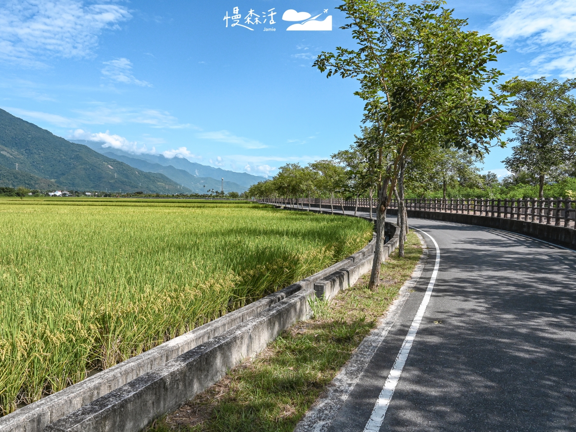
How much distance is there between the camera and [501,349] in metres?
4.84

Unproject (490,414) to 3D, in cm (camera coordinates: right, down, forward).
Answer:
(167, 164, 336)

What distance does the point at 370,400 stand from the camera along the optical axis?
3608 millimetres

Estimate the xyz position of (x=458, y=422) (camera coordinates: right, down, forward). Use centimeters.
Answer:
(135, 164, 321)

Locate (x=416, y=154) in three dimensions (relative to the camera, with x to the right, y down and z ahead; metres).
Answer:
(3.07, -1.46, 9.66)

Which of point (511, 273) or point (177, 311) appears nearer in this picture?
point (177, 311)

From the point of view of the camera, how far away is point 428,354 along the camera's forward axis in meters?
4.70

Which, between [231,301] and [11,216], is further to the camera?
[11,216]

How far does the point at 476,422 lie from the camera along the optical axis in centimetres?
321

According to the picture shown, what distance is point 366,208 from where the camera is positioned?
2489 inches

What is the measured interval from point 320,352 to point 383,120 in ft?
21.6

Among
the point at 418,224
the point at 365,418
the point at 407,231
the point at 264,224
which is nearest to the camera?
the point at 365,418

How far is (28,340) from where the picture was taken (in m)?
3.25

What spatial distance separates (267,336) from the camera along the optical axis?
15.7 feet

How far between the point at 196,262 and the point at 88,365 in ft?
9.67

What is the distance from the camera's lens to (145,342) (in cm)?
426

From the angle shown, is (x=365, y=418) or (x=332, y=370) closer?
(x=365, y=418)

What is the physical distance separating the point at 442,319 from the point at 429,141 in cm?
449

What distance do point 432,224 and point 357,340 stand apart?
2614cm

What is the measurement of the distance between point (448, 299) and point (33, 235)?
11.7m

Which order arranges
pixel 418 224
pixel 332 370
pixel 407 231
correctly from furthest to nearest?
pixel 418 224 > pixel 407 231 > pixel 332 370

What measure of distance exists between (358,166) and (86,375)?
662 centimetres

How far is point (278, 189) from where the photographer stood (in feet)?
227
